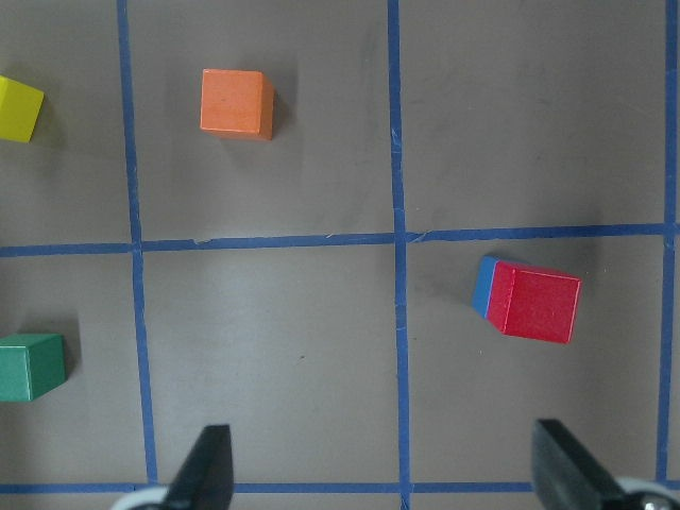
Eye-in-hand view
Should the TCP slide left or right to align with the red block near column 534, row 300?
right
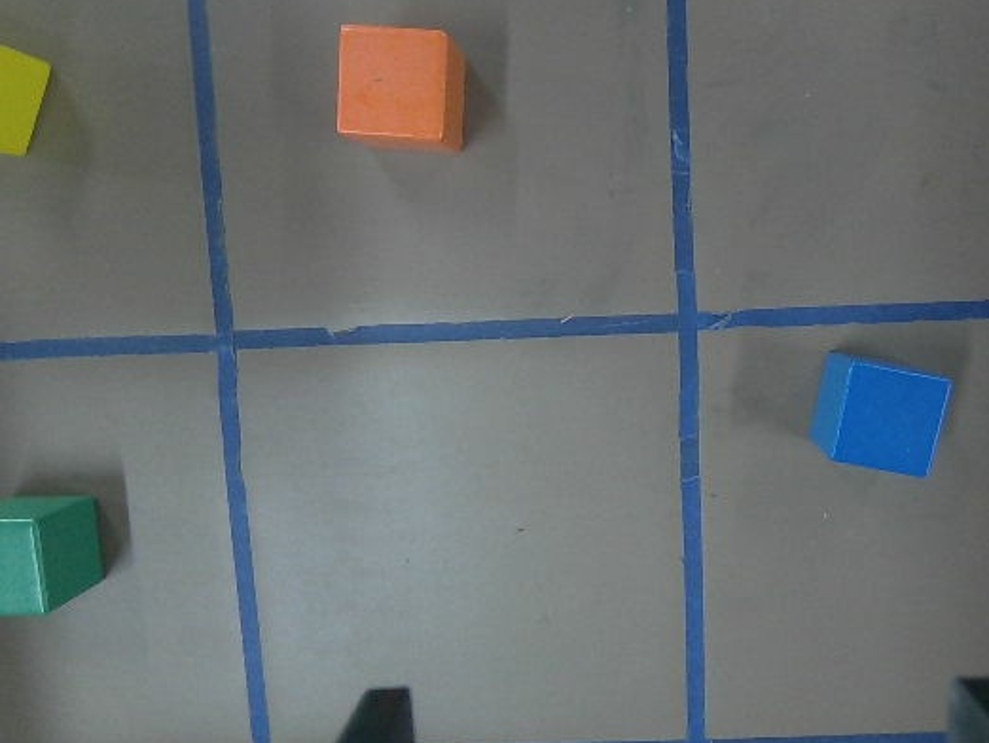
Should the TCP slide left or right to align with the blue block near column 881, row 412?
right
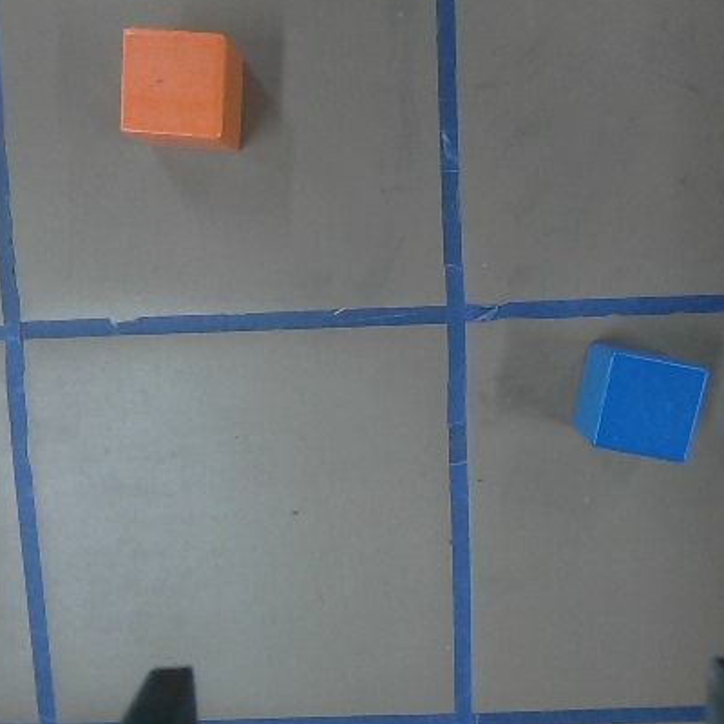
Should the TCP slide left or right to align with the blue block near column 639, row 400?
right
